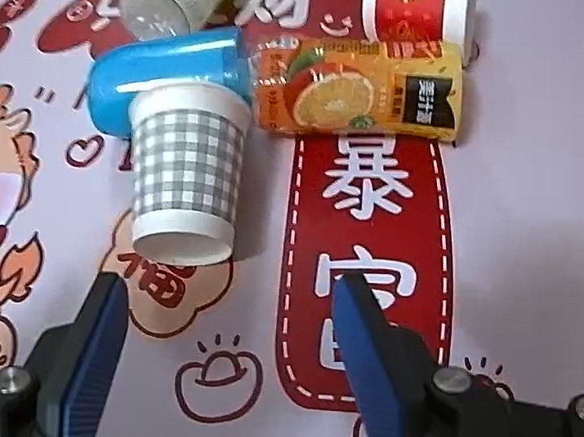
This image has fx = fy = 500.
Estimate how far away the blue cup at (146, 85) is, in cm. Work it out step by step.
Real size ≈ 10.5 cm
Endpoints: (87, 102), (246, 58)
Size in the image = √((246 − 87)² + (102 − 58)²) = 165 px
Depth = focal length × real size / size in the image = 500 × 10.5 / 165 = 31.8 cm
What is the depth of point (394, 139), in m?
0.312
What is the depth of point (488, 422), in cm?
6.6
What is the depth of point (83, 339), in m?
0.093
